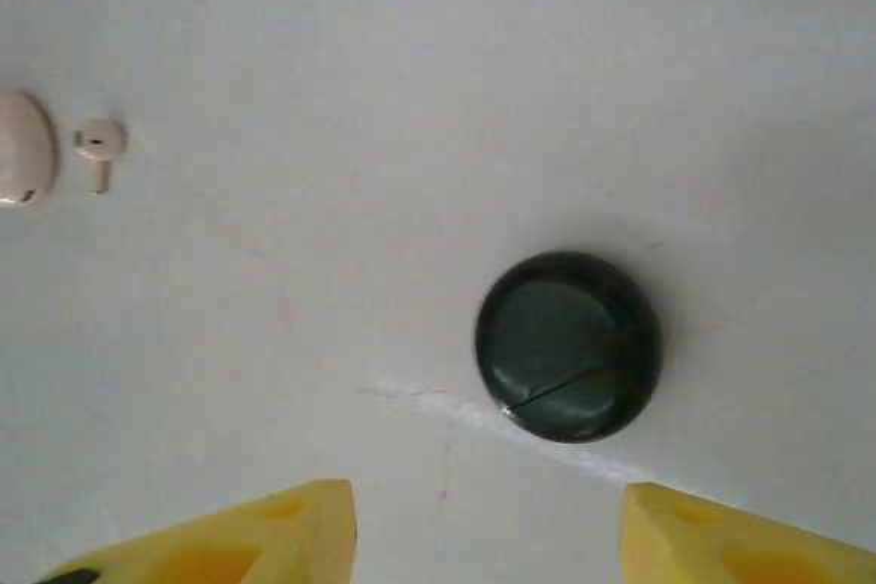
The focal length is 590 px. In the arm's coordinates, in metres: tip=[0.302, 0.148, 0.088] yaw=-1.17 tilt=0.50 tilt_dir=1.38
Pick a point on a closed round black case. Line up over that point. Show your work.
Closed round black case: at (569, 344)
Where the gripper would land: (584, 393)
Offset right in the image ~ -0.004 m
Offset up in the image ~ 0.013 m
Image right, in the arm's axes = (cos(yaw), sin(yaw)) = (cos(-1.17), sin(-1.17)) = (0.390, -0.921)
Image up, in the arm's axes = (-sin(yaw), cos(yaw)) = (0.921, 0.390)
Move = offset right * image right + offset up * image up = -0.004 * (0.390, -0.921) + 0.013 * (0.921, 0.390) = (0.010, 0.009) m
New position = tip + move = (0.302, 0.148) + (0.010, 0.009) = (0.312, 0.157) m
Length of the move = sqrt(0.010**2 + 0.009**2) = 0.013 m
Already lined up (within 0.02 m)? 0.013 < 0.02, so yes
